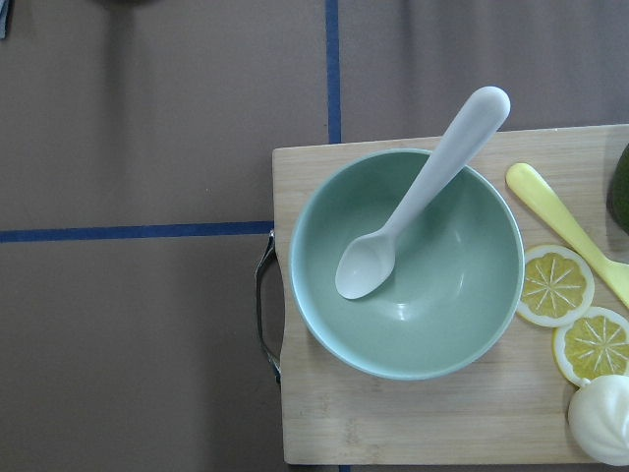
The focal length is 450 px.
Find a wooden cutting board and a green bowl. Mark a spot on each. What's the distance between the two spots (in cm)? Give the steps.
Wooden cutting board: pixel (496, 412), depth: about 32.7 cm
Green bowl: pixel (444, 307), depth: about 30.3 cm
Gap in the image plane: about 9.1 cm
Depth gap = 32.7 - 30.3 = 2.4 cm
Straight-line distance = sqrt(gap in the image plane^2 + depth gap^2) = sqrt(9.1^2 + 2.4^2) = 9.4 cm
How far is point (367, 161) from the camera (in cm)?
27.7
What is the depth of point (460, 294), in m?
0.299
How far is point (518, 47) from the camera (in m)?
0.353
